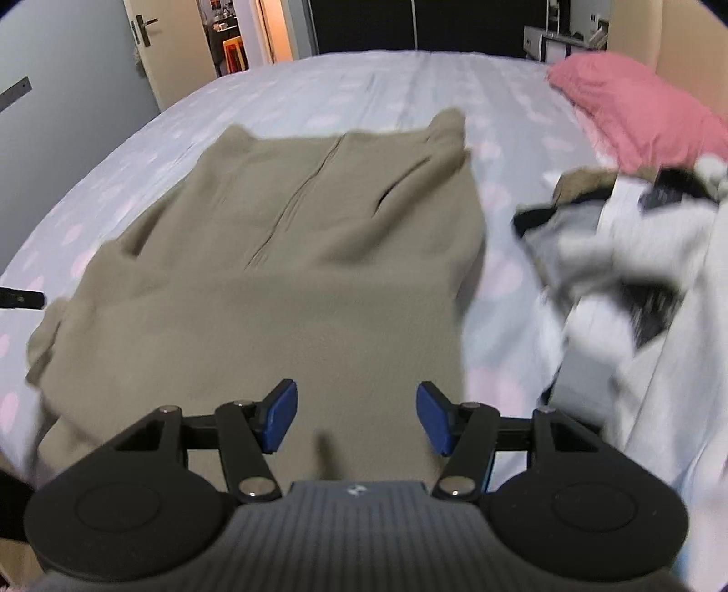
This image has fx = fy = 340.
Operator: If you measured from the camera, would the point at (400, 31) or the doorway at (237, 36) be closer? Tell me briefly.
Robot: That's the point at (400, 31).
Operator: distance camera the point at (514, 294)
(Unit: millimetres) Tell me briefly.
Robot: It's about 331 millimetres away.
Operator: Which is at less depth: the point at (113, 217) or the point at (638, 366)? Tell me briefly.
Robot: The point at (638, 366) is the nearer one.
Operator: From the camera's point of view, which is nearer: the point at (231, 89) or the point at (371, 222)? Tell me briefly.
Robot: It's the point at (371, 222).
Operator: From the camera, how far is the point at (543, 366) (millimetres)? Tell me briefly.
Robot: The camera is 280 millimetres from the point at (543, 366).
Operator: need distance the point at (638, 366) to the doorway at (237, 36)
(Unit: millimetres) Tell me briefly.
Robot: It's about 3964 millimetres.
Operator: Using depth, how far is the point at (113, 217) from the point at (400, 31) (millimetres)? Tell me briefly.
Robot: Estimated: 2013 millimetres.
